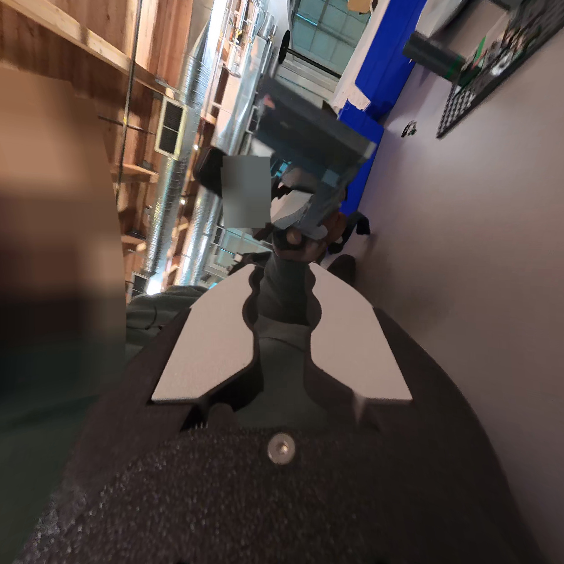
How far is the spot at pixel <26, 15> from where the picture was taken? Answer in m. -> 1.816
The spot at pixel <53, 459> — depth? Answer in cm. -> 18.8
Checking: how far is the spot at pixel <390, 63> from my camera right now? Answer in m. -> 0.497
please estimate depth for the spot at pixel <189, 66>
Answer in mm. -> 2992
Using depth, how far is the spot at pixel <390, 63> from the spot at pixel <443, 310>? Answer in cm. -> 59.4
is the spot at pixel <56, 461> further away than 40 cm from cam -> No
